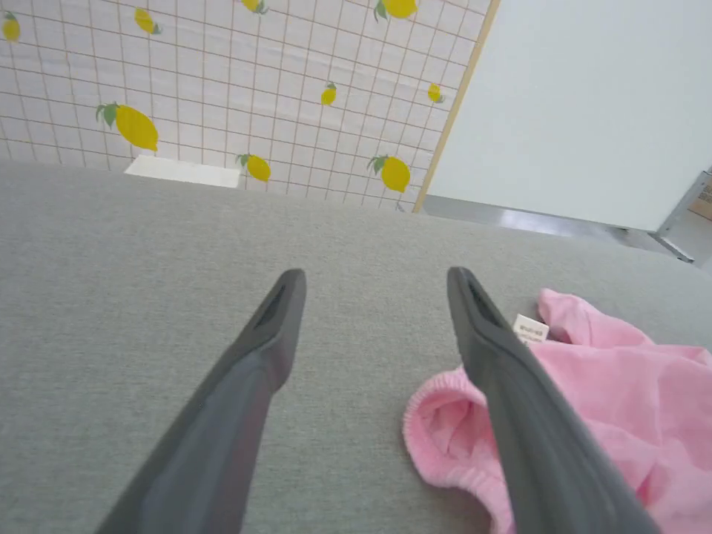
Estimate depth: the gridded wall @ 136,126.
roughly 75.9cm

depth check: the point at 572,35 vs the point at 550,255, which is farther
the point at 572,35

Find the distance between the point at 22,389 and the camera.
roughly 16.6cm

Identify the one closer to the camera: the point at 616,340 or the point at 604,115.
the point at 616,340

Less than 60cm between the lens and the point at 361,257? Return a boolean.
true

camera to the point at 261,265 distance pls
roughly 27.4cm

